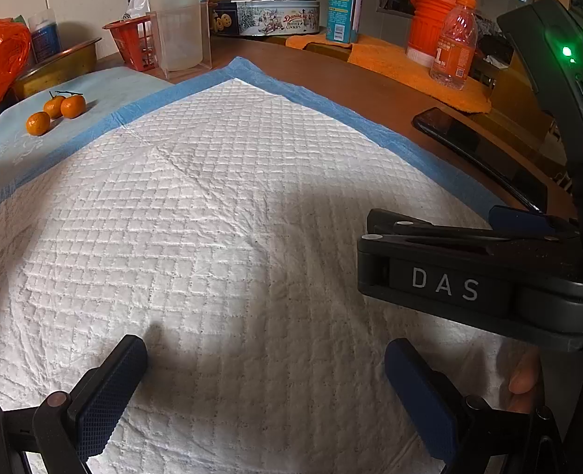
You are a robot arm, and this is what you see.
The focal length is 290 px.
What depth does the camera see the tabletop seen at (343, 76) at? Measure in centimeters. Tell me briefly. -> 33.7 centimeters or so.
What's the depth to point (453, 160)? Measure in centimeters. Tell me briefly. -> Maybe 22.7 centimeters.
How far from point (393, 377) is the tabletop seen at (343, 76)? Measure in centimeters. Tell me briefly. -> Roughly 36.1 centimeters in a straight line.
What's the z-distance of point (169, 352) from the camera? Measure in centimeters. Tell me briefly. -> Around 10.6 centimeters.
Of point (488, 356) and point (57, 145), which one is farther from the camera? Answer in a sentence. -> The farther one is point (57, 145).
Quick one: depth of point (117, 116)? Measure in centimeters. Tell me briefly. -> Close to 24.0 centimeters.
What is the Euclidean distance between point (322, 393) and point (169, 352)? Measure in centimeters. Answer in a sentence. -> It's about 6.6 centimeters.
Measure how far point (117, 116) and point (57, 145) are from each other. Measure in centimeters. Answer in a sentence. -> I get 7.5 centimeters.
